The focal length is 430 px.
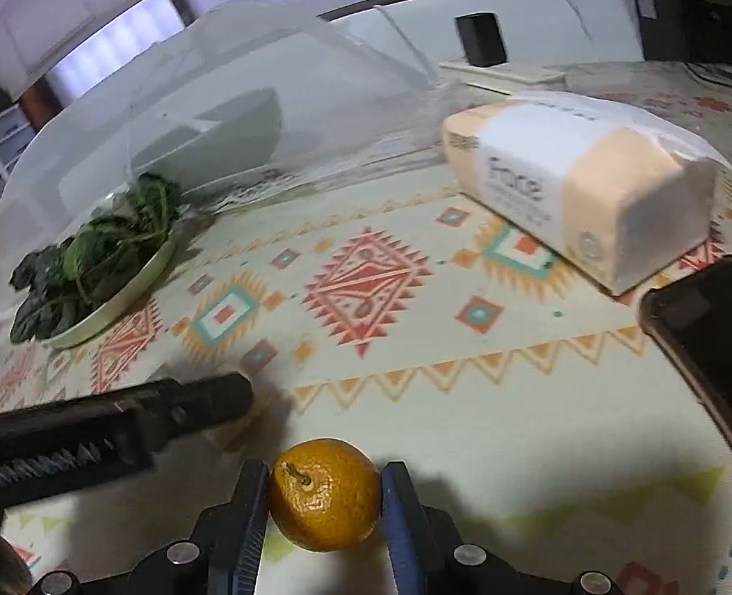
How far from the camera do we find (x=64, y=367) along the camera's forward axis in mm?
282

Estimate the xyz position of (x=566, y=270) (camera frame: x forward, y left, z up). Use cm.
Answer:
(19.3, -9.8, 1.6)

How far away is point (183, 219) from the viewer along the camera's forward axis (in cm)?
36.6

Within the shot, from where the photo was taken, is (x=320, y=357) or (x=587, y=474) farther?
(x=320, y=357)

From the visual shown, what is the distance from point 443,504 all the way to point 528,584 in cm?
6.6

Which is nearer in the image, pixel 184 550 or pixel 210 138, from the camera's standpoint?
pixel 184 550

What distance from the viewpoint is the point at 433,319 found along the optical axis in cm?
19.6

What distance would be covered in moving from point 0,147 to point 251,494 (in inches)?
65.03

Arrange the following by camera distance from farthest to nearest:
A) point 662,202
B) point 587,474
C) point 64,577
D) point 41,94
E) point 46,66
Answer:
point 41,94
point 46,66
point 662,202
point 587,474
point 64,577

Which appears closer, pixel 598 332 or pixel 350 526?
pixel 350 526

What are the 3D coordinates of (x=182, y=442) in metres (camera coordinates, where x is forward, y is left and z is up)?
(0.182, 0.088, -0.068)

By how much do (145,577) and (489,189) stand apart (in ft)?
0.75

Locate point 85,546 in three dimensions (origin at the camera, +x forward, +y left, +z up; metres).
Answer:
(0.147, 0.135, -0.117)

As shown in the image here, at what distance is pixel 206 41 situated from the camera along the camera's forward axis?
36.3 cm

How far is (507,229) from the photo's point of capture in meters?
0.23

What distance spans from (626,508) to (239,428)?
0.16m

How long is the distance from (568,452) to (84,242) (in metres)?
0.35

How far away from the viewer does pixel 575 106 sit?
185 mm

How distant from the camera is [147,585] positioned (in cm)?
5.3

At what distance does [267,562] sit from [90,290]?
274 millimetres

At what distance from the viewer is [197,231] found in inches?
14.84

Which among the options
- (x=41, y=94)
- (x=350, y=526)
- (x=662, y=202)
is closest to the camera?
(x=350, y=526)

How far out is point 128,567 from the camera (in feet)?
0.44
